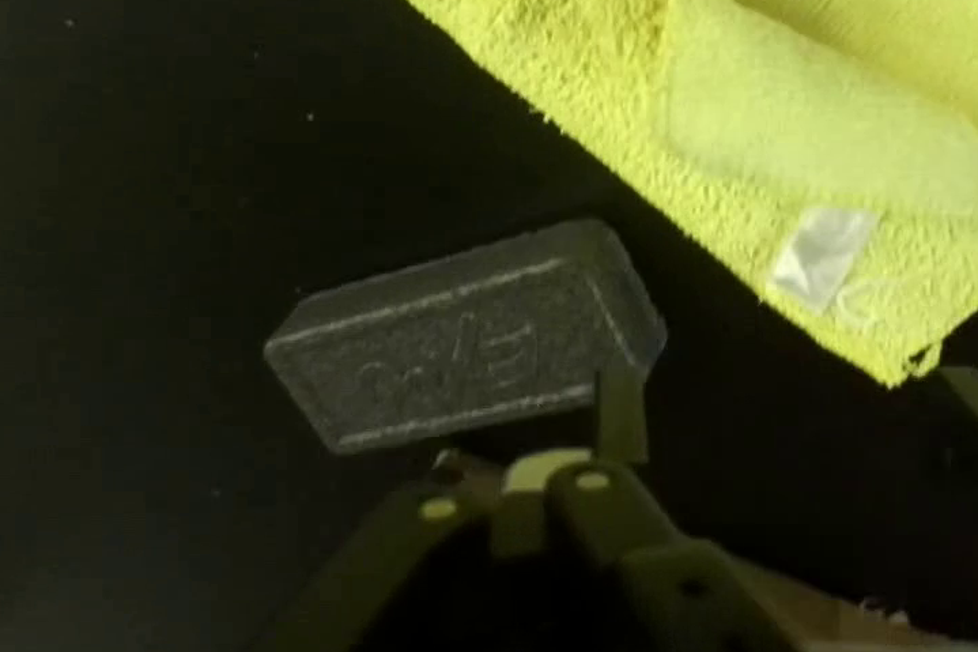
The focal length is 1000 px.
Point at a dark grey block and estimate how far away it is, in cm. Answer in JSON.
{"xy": [467, 346], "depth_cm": 31.5}
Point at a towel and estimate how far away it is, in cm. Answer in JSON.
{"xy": [956, 26], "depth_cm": 24.2}
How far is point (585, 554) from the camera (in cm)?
11.0
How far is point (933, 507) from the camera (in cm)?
32.7
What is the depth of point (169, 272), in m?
0.37
